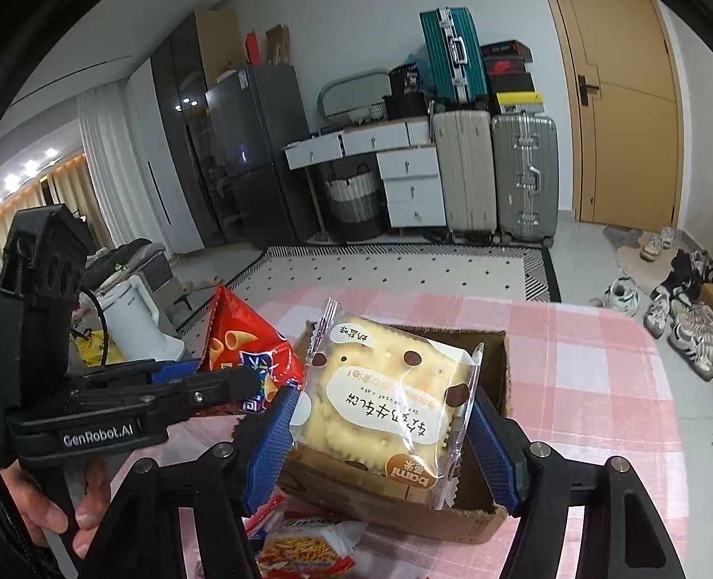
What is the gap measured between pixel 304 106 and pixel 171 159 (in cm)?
178.8

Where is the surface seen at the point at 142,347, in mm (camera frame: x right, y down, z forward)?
(-720, 170, 784)

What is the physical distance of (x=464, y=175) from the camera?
1.738 meters

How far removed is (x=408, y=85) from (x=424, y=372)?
6.923ft

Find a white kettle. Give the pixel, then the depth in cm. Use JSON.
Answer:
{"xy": [130, 317], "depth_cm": 75.1}

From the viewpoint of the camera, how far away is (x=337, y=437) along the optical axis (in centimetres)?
9.1

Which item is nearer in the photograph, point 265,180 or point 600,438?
point 600,438

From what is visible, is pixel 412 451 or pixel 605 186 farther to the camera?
pixel 605 186

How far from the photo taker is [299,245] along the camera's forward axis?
105.44 inches

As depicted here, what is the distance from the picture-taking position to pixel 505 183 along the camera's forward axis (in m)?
1.635

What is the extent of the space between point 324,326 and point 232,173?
115.03 inches

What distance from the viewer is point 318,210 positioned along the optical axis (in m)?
2.549

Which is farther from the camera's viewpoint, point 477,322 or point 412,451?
point 477,322

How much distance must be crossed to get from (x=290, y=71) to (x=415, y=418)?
305.7cm

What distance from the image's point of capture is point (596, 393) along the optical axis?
272mm

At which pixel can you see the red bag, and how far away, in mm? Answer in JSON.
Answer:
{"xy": [251, 341], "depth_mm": 155}

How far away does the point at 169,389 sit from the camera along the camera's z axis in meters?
0.100

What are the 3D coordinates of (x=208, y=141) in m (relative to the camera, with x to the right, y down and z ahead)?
(-1.549, -1.559, 2.529)

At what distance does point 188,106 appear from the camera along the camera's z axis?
7.755 feet
